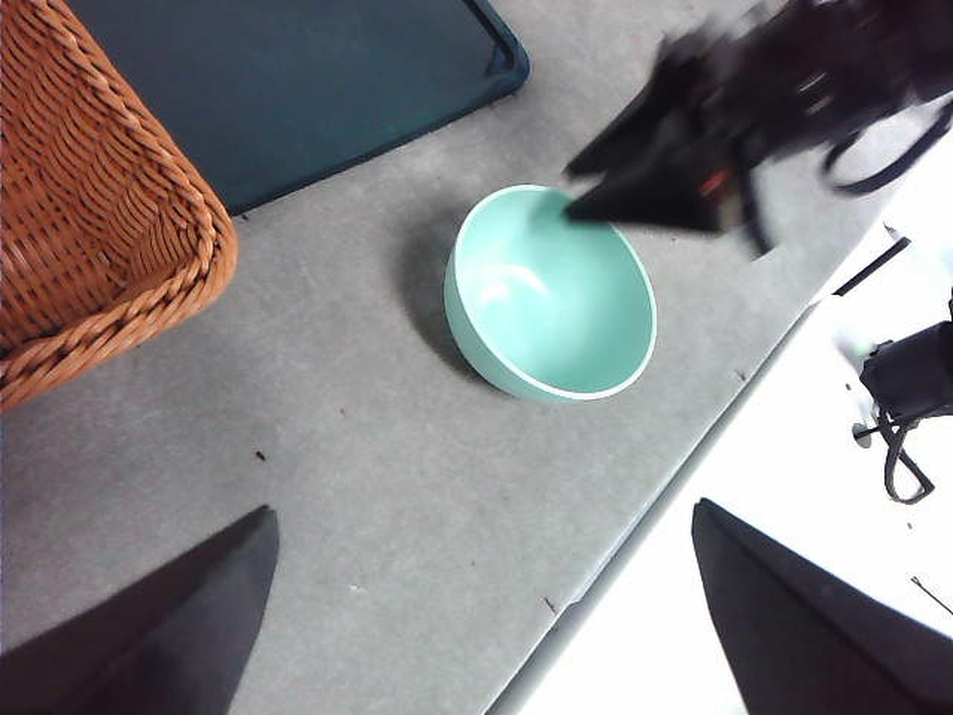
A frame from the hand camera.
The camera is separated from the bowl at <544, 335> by 394 mm.
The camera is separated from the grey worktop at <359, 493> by 317 mm.
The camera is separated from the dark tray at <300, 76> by 383 mm.
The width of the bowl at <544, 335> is 116 mm.
